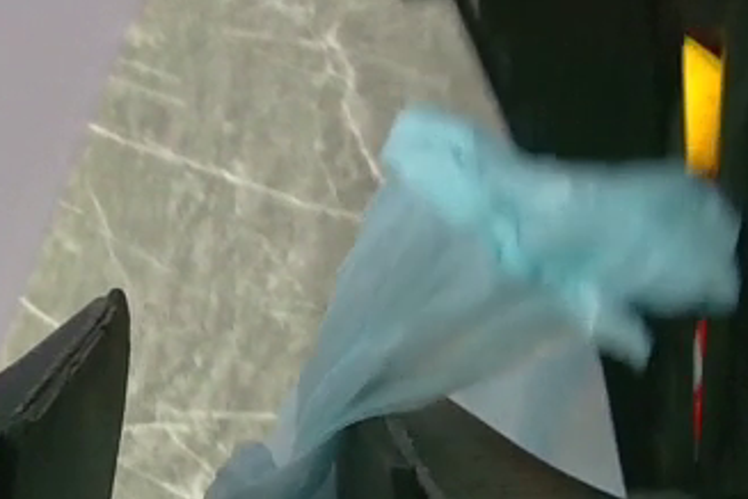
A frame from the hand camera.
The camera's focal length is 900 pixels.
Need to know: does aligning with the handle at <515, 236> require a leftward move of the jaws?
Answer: no
